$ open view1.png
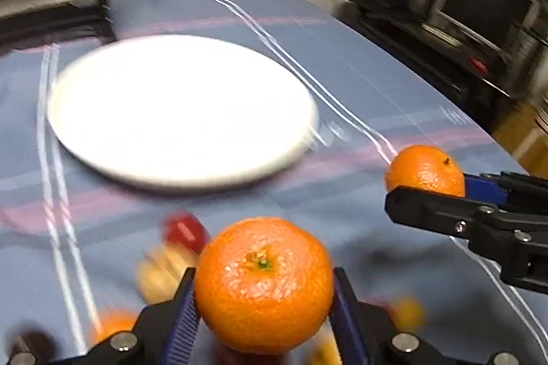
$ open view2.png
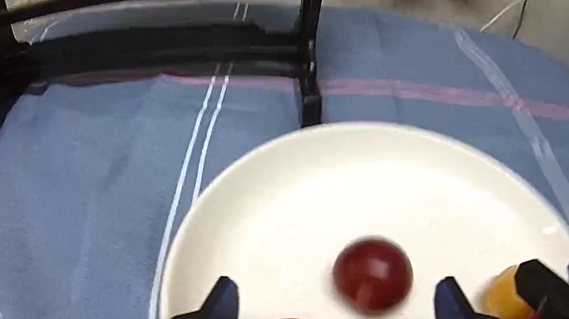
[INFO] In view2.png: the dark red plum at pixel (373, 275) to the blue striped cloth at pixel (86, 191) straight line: 20 cm
